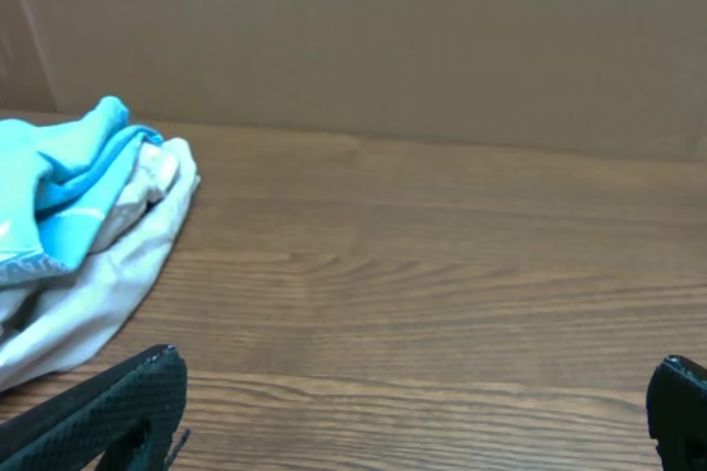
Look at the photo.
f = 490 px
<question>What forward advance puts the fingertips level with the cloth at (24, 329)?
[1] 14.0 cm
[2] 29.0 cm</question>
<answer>1</answer>
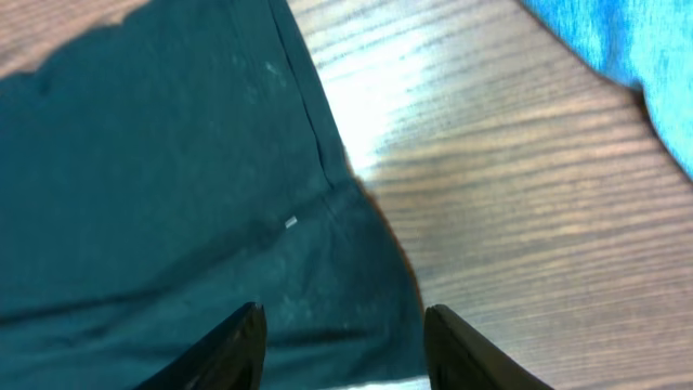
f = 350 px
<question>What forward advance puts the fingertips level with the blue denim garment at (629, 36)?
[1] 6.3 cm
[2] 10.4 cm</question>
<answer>2</answer>
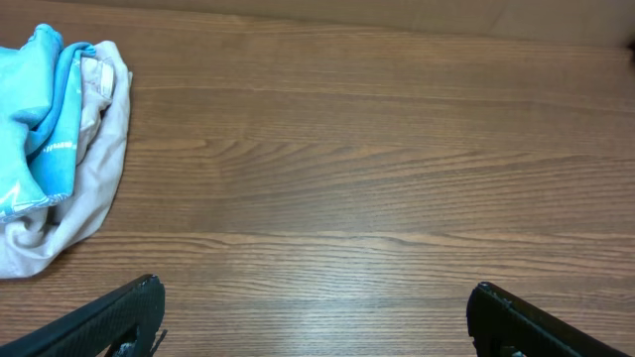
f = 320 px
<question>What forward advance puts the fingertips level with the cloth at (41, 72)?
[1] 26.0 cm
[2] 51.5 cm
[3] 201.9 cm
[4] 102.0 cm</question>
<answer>1</answer>
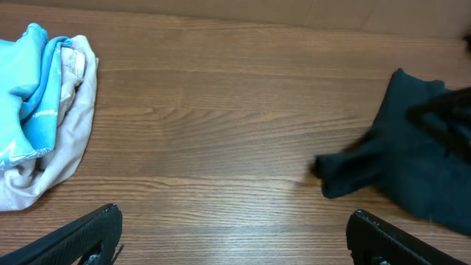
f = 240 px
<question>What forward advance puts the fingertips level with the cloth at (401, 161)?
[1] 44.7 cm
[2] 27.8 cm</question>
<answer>2</answer>
